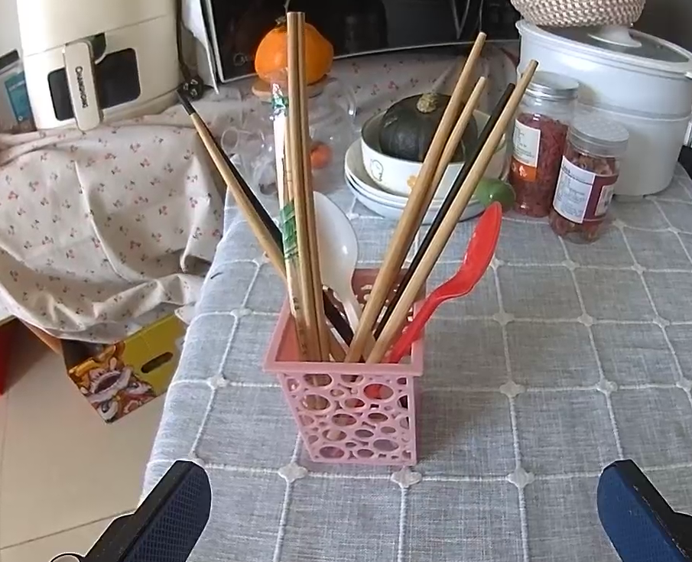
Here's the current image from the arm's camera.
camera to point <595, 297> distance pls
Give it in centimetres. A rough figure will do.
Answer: 37 centimetres
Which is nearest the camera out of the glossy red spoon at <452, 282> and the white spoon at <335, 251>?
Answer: the glossy red spoon
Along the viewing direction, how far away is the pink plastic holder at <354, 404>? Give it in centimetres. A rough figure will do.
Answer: 24 centimetres
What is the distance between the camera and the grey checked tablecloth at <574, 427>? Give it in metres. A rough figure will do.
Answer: 0.28 metres
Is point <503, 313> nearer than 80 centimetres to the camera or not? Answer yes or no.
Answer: yes
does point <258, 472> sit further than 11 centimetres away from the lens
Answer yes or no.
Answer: yes
